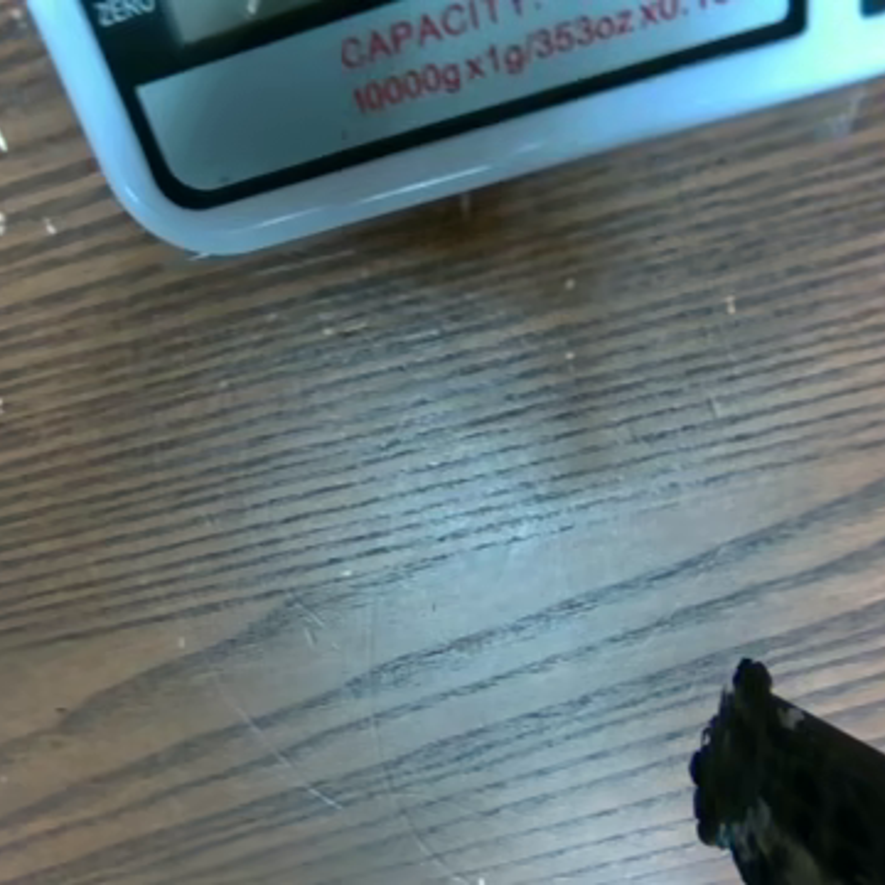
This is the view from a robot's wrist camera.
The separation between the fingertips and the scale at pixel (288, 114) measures 7 centimeters.
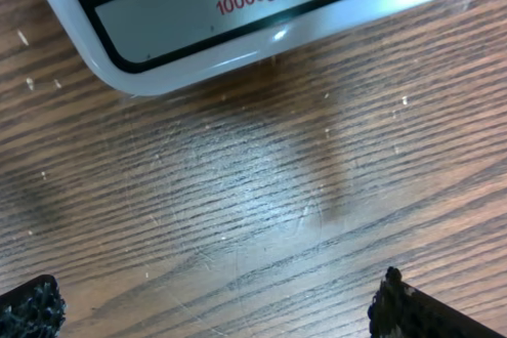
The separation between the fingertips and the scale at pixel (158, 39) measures 7 centimeters.
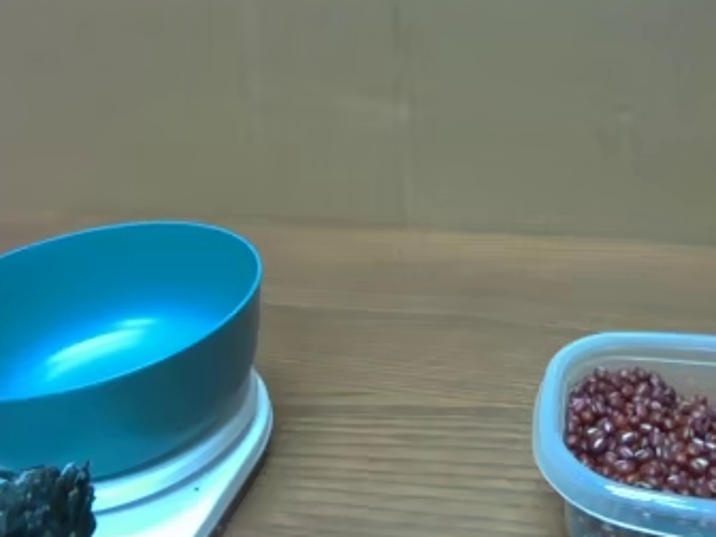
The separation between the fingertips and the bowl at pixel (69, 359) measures 36 centimeters.
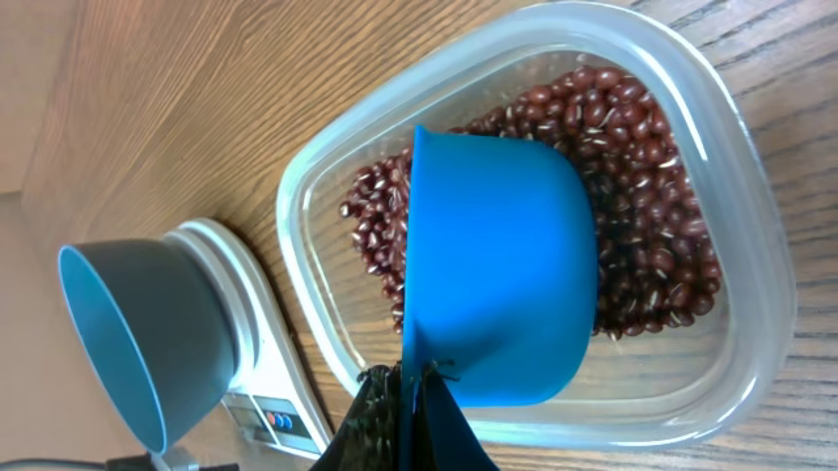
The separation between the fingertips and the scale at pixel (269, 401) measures 31 centimeters.
